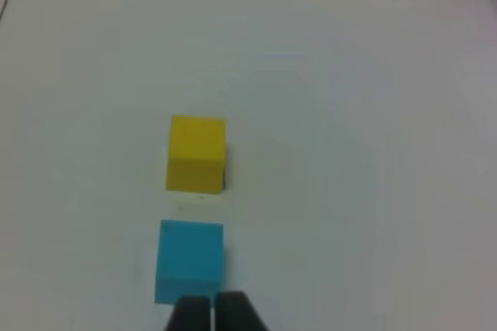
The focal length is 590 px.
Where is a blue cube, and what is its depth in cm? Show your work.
Pixel: (190, 260)
Edges: (158, 261), (223, 266)
Apparent span = sqrt((223 - 158)^2 + (266 - 261)^2) = 65 px
Actual span ≈ 3.9 cm
Depth = focal length * actual span / apparent span = 590 * 3.9 / 65 = 35.4 cm
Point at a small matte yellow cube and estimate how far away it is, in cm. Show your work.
Pixel: (197, 158)
Edges: (194, 191), (200, 117)
Apparent span = sqrt((200 - 194)^2 + (191 - 117)^2) = 74 px
Actual span ≈ 5.3 cm
Depth = focal length * actual span / apparent span = 590 * 5.3 / 74 = 42.3 cm
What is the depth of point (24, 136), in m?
0.455
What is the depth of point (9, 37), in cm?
52.2
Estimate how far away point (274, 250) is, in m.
0.409
